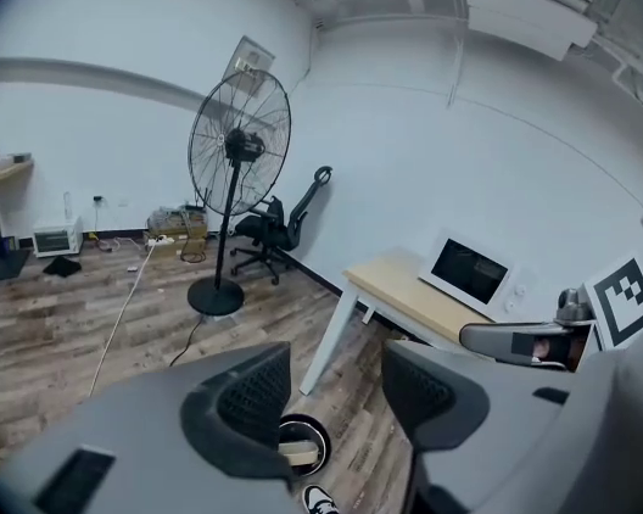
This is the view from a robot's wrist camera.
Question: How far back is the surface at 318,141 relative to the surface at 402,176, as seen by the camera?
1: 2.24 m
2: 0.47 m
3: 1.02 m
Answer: 2: 0.47 m

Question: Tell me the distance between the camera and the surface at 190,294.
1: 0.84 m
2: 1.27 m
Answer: 2: 1.27 m

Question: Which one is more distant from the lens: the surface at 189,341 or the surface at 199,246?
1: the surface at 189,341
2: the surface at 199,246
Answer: 2: the surface at 199,246

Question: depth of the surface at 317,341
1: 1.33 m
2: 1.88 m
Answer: 1: 1.33 m

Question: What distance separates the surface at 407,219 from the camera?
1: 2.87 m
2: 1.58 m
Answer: 2: 1.58 m

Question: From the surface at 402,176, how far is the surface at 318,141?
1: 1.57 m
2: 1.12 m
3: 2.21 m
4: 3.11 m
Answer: 2: 1.12 m

